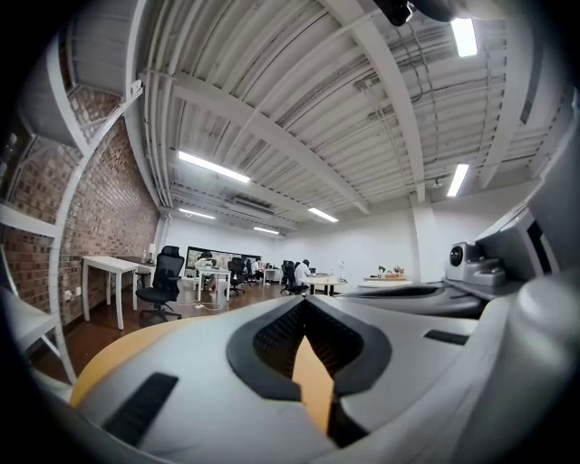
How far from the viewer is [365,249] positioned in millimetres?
3991

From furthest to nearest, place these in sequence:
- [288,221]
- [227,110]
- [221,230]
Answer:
[288,221]
[221,230]
[227,110]

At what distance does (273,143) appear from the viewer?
1765 millimetres

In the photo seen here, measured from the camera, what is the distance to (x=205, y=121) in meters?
1.511

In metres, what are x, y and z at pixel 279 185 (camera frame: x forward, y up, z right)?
(3.332, 1.119, -0.461)

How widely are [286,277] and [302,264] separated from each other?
0.576 metres

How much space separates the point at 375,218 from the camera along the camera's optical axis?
398.7 cm

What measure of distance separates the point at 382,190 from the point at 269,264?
4.759 metres

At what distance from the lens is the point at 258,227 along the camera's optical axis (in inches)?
199.44

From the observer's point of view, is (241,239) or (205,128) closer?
(205,128)

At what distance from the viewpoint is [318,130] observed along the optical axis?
1.800m

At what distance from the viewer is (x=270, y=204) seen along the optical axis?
4.328m

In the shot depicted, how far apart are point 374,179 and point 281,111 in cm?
250.7

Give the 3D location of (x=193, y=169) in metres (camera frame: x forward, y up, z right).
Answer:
(2.338, 1.262, -2.199)

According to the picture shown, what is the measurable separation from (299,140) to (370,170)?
1.647m

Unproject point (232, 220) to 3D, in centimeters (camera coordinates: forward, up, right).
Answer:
(467.0, 32.7, -237.0)

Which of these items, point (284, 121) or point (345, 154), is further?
point (345, 154)

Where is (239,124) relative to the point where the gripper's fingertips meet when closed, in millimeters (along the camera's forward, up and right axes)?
(1307, 1398, -752)

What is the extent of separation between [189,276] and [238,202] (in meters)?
3.446

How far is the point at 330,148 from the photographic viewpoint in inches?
83.71

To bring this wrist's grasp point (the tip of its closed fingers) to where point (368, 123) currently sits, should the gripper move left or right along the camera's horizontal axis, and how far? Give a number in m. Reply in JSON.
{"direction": "right", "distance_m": 1.007}

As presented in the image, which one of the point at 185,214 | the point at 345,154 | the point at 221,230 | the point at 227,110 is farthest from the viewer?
the point at 221,230

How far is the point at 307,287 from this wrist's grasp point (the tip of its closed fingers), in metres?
3.764

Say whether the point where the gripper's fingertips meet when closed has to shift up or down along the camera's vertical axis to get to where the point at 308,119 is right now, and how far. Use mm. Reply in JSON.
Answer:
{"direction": "up", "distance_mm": 1607}

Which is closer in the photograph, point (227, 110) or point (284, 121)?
point (227, 110)

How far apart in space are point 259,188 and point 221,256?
294.2 cm

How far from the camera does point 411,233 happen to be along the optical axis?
323.8cm
